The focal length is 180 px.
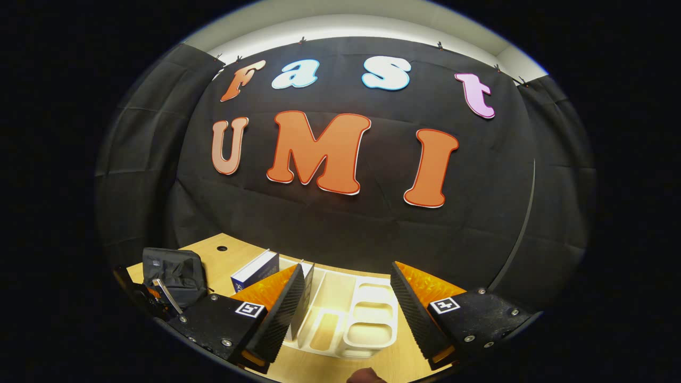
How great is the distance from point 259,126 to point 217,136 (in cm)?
29.9

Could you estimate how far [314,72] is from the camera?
1.672 ft

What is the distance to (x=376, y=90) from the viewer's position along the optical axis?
48.4cm

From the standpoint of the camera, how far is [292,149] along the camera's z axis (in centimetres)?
56.8

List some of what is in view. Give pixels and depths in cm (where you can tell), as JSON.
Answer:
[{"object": "table", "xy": [223, 260], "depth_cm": 53.0}, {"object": "rack", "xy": [367, 330]}]

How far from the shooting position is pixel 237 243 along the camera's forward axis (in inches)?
28.04

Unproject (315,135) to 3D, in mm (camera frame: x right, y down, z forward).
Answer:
(-92, -232, 545)

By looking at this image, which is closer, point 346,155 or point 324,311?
point 324,311

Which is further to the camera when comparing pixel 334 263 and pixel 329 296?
pixel 334 263

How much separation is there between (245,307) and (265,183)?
0.632m

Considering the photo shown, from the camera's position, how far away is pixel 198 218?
0.779 m

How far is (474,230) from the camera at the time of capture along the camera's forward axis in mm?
515

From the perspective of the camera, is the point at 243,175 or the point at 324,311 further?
the point at 243,175

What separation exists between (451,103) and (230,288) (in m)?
1.050

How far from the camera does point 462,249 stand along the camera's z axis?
21.23 inches

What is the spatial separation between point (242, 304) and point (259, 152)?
2.165 ft

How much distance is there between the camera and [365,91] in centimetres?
49.1

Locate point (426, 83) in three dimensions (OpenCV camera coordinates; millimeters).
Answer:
(313, -474, 445)
